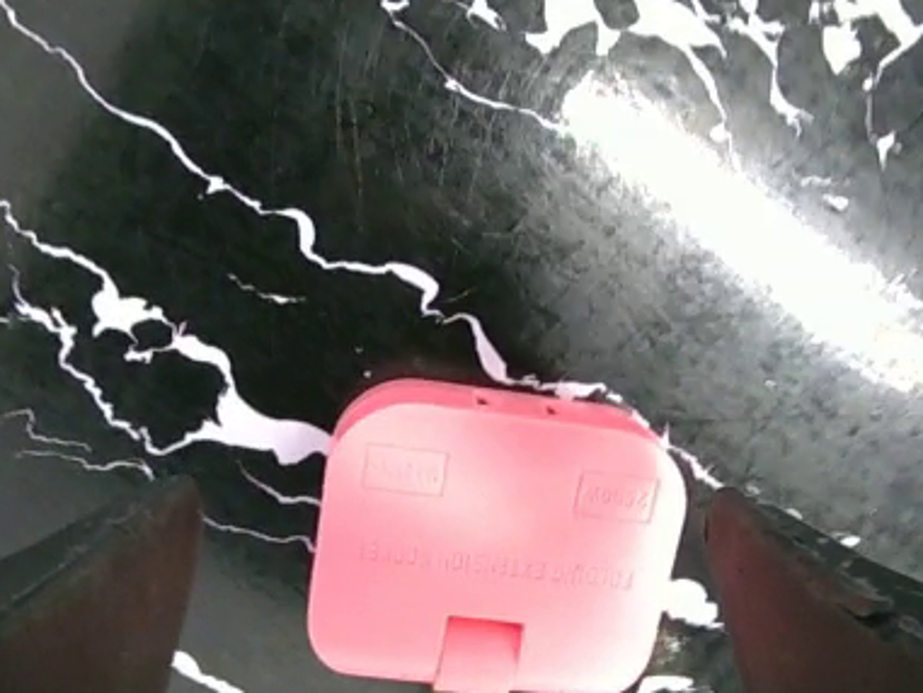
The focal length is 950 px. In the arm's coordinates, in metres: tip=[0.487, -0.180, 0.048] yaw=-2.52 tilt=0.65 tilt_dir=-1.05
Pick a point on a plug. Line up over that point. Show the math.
Plug: pixel (497, 527)
Going straight down, the gripper lands at: (448, 481)
Gap right in the picture ≈ 0.009 m
Gap up in the picture ≈ -0.009 m
Picture right, in the arm's axes = (cos(yaw), sin(yaw)) = (cos(-2.52), sin(-2.52)) = (-0.813, -0.582)
Picture up, in the arm's axes = (-sin(yaw), cos(yaw)) = (0.582, -0.813)
Move = gap right × picture right + gap up × picture up = 0.009 × (-0.813, -0.582) + (-0.009) × (0.582, -0.813) = (-0.013, 0.002) m
New position = tip + move = (0.487, -0.180) + (-0.013, 0.002) = (0.474, -0.178) m
Length of the move = √((-0.013)² + 0.002²) = 0.013 m
Lined up to begin with (within 0.02 m)? 0.013 < 0.02, so yes
